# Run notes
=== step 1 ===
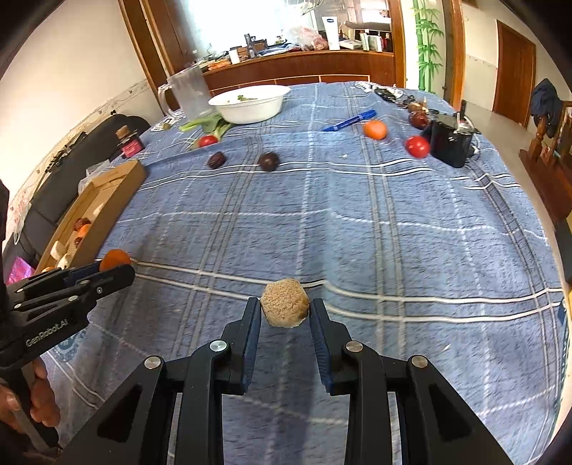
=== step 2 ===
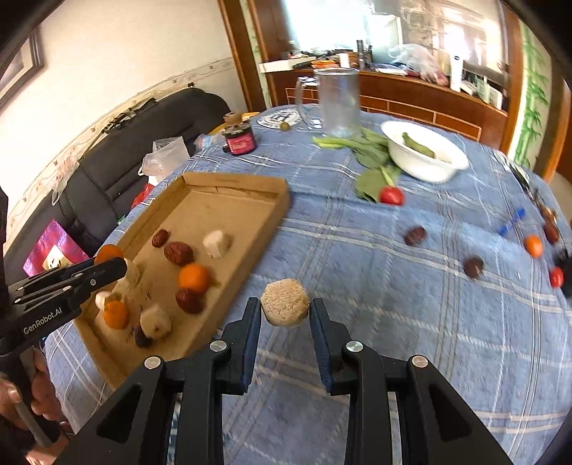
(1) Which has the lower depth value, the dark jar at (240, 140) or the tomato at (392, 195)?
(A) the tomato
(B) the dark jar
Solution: A
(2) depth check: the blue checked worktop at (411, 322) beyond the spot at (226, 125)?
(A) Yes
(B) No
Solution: B
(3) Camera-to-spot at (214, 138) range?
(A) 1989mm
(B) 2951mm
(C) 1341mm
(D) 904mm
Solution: D
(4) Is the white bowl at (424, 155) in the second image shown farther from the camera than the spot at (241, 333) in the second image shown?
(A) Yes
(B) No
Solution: A
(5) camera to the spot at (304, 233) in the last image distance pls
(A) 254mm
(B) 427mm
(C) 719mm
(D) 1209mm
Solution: A
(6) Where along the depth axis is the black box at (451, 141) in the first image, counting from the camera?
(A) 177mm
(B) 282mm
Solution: A
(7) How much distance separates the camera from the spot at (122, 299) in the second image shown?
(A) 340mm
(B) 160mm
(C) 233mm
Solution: C
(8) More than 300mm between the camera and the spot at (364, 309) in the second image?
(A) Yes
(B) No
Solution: B
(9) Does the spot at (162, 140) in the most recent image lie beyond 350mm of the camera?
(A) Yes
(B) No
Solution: A
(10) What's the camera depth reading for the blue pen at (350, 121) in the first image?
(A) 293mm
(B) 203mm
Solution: A
